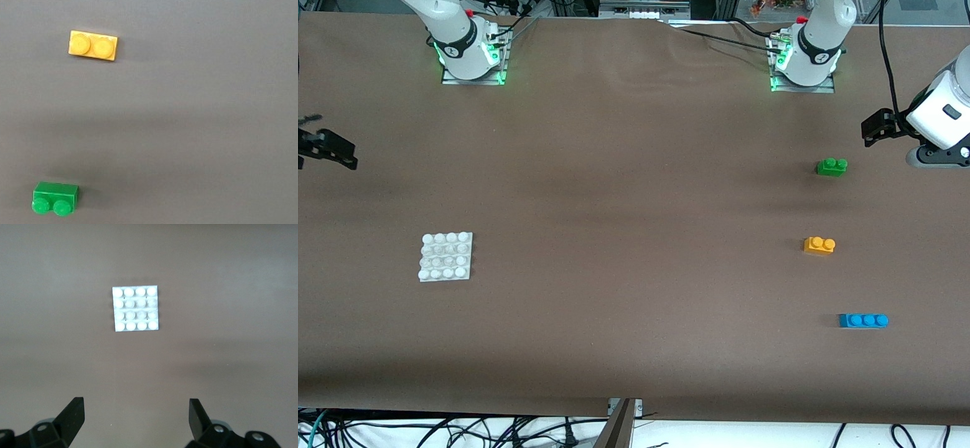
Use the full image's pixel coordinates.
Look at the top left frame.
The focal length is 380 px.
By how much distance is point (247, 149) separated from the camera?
582 mm

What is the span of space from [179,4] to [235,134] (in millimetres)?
204

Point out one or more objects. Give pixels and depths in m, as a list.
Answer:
- green two-stud brick [55,197]: 0.543 m
- yellow block [93,45]: 0.497 m

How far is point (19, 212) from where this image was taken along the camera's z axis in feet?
1.92

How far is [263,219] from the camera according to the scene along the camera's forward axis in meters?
0.61

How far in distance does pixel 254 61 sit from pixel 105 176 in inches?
10.77

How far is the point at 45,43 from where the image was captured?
0.53m

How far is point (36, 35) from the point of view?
1.737 feet

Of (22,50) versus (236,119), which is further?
(236,119)

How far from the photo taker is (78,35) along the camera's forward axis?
19.53 inches

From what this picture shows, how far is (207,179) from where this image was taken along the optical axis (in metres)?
0.59

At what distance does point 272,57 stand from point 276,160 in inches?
6.02

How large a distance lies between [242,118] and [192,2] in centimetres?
18.0

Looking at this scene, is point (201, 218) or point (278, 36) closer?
point (278, 36)

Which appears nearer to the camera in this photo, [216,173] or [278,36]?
[278,36]

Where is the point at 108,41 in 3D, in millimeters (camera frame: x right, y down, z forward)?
(-53, -92, 501)

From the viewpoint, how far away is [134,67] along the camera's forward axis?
0.55 metres

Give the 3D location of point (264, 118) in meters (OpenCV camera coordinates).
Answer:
(0.164, 0.011, 0.573)
